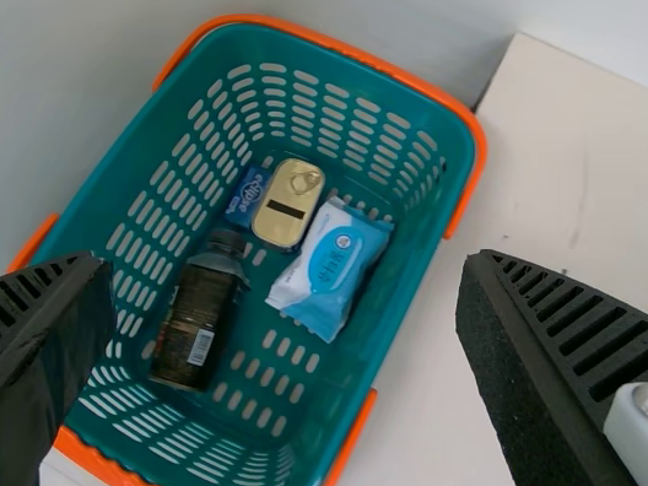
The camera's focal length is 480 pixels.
<question>Tell me which of the teal basket at (401, 285) and the gold tin at (290, 204) sits nearer to the lens. Answer in a sentence.</question>
<answer>Comparing how far the teal basket at (401, 285) and the gold tin at (290, 204) are from the camera, the nearer is the teal basket.</answer>
<question>Give me the depth of the surface at (622, 139). Roughly is fine. Answer in a sentence.</question>
<answer>From the lens, the surface at (622, 139) is about 18 inches away.</answer>
<question>When you look at this photo, can you tell me which of the two, the surface at (233, 85) or the surface at (387, 34), is positioned farther away from the camera that took it? Answer in a sentence.</question>
<answer>Given the surface at (233, 85) and the surface at (387, 34), the farther one from the lens is the surface at (387, 34).</answer>
<question>Checking: how far is the surface at (562, 21) from my camera right now? Roughly is fine. Answer in a sentence.</question>
<answer>Seen from the camera, the surface at (562, 21) lies at a depth of 18 inches.</answer>
<question>Looking at this photo, what's the depth of the surface at (88, 86)? Roughly is fine. Answer in a sentence.</question>
<answer>The surface at (88, 86) appears at a camera distance of 19 inches.</answer>
<question>What distance is the surface at (606, 95) from the camera at? Roughly is fine. Answer in a sentence.</question>
<answer>In this image, the depth of the surface at (606, 95) is roughly 19 inches.</answer>
<question>How long would a straight line from the surface at (514, 182) to the surface at (88, 86) be? Roughly is fine. Answer in a sentence.</question>
<answer>The surface at (514, 182) and the surface at (88, 86) are 17 inches apart.</answer>
